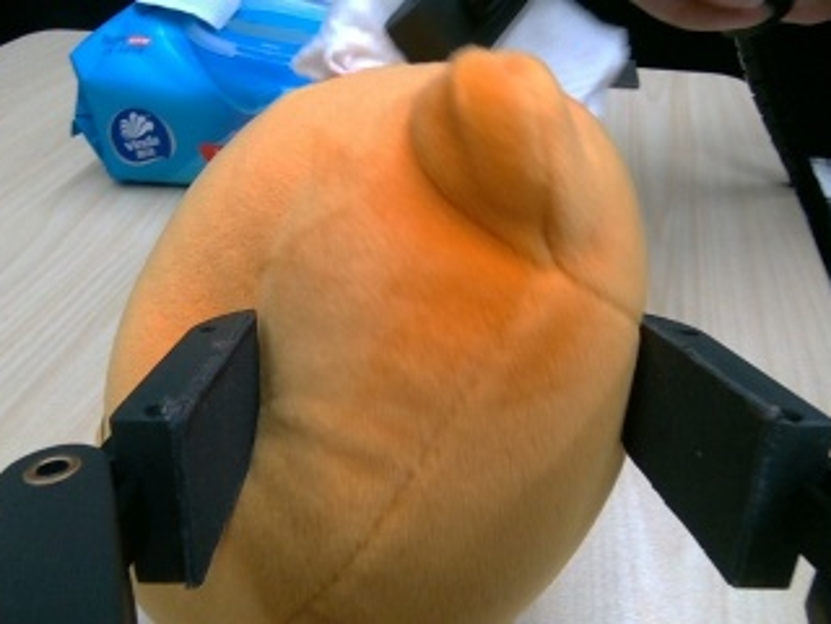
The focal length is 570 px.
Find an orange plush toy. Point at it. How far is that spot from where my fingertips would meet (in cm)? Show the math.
Where the fingertips would meet: at (437, 349), depth: about 11.4 cm
Orange plush toy: at (398, 339), depth: about 7.9 cm
Ahead = object depth - fingertip depth = 7.9 - 11.4 = -3.5 cm
Right of the fingertips: about -0.8 cm
Down from the fingertips: about -0.4 cm
Total distance = sqrt(ahead^2 + right^2 + down^2) = sqrt((-3.5)^2 + (-0.8)^2 + (-0.4)^2) = 3.6 cm
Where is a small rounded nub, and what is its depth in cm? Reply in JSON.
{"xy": [494, 139], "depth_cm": 7.5}
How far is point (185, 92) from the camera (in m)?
0.26
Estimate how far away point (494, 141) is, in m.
0.07
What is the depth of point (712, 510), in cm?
7.4
